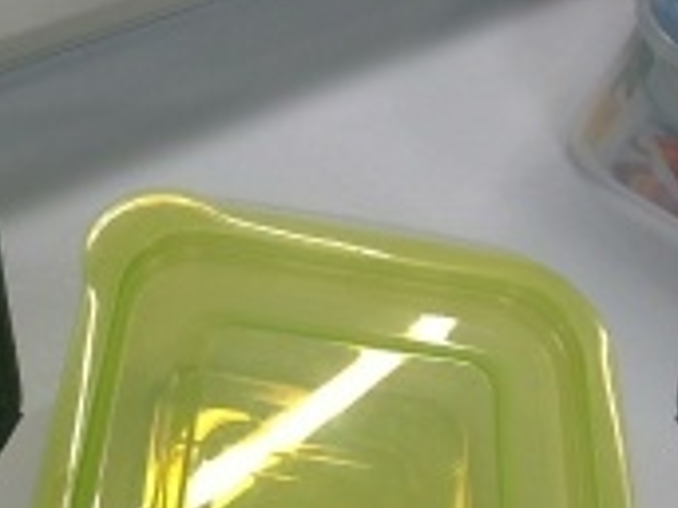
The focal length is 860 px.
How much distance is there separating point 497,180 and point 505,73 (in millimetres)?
47

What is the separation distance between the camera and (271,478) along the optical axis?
7.80 inches

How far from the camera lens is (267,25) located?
284mm

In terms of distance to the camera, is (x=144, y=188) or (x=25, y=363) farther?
(x=144, y=188)

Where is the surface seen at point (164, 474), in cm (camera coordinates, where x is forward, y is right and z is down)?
(19.3, -4.0, 5.0)

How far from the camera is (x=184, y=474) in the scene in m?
0.19

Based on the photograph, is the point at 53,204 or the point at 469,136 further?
the point at 469,136

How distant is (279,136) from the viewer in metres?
0.26

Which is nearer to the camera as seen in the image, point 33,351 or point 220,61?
point 33,351

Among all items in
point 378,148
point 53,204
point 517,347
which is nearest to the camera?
point 517,347

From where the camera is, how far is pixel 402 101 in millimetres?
279

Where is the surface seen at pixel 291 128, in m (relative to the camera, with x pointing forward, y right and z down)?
(0.263, -0.015, -0.038)

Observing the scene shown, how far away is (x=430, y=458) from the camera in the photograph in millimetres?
208

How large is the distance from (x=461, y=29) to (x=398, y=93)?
0.134ft

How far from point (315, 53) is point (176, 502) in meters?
0.15

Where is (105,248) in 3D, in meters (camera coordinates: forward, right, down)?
(0.172, -0.047, -0.001)

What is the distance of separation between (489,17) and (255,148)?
0.11m

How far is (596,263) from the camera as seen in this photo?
260 millimetres

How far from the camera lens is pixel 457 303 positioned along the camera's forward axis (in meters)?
0.19

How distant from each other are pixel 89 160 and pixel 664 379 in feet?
0.56

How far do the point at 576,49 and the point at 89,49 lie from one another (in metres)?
0.17

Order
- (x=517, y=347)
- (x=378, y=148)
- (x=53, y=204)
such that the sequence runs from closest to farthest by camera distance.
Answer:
(x=517, y=347) < (x=53, y=204) < (x=378, y=148)

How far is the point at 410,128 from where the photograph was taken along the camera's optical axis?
27.3cm
